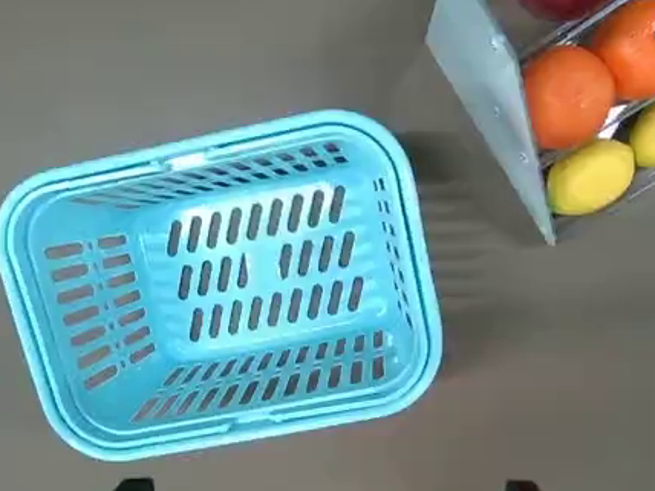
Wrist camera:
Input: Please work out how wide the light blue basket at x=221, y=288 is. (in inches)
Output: 12.6 in
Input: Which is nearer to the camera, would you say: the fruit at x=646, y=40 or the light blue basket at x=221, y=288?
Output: The fruit
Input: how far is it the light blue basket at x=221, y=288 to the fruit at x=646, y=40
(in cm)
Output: 44.6 cm
